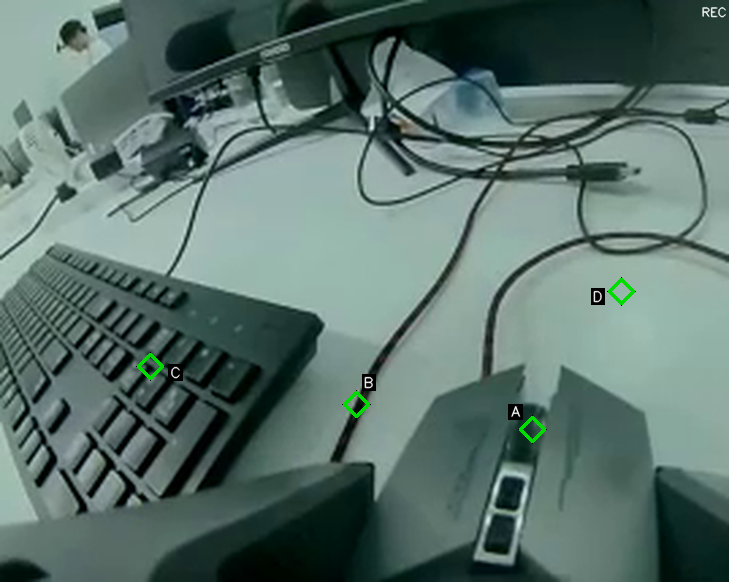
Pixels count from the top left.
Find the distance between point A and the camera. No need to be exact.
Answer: ~10 cm
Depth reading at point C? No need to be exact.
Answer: ~18 cm
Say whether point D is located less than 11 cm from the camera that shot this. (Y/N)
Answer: N
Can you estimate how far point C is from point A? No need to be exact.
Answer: ~15 cm
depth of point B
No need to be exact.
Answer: ~15 cm
